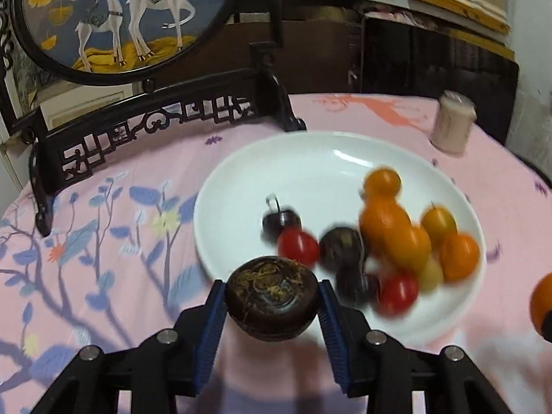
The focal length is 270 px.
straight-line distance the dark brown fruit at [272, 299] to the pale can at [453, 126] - 39.2 cm
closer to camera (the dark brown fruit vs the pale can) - the dark brown fruit
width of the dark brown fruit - 3.9 cm
